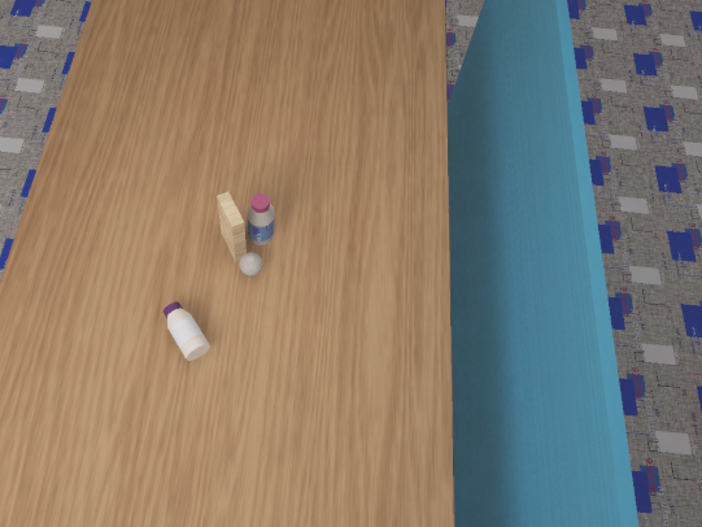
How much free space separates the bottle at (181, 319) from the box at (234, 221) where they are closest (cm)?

12.4

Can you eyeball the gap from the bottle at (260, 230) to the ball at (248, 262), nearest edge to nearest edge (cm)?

2.9

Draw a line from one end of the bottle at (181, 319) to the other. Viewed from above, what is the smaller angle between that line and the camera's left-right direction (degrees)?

55

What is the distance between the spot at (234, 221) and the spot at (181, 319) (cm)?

17.7

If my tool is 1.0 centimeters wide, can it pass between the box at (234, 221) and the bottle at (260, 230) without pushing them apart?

Yes

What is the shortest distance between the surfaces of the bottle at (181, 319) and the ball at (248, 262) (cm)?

11.4

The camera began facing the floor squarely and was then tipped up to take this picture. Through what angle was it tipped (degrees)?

28

